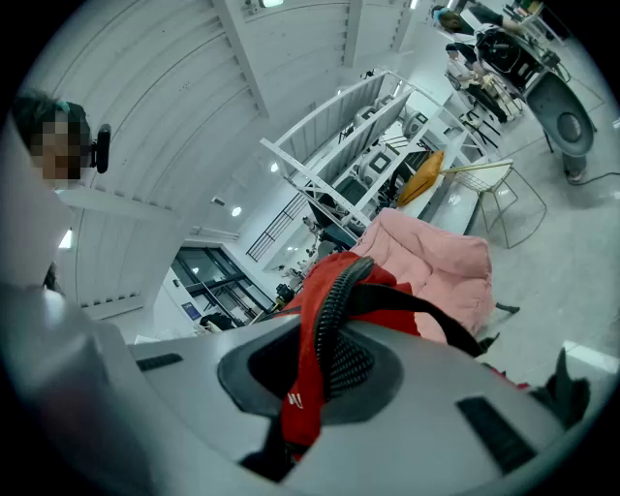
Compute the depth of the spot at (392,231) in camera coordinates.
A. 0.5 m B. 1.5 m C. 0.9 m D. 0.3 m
C.
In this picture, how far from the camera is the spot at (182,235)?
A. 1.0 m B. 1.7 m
B.
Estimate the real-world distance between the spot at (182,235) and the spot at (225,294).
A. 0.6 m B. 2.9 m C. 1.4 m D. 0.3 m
B.
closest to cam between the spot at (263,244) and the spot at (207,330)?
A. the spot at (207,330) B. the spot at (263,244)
A.
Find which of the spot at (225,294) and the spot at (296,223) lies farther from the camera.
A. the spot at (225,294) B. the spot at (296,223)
B.
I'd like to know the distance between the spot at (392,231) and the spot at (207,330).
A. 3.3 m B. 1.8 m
A.
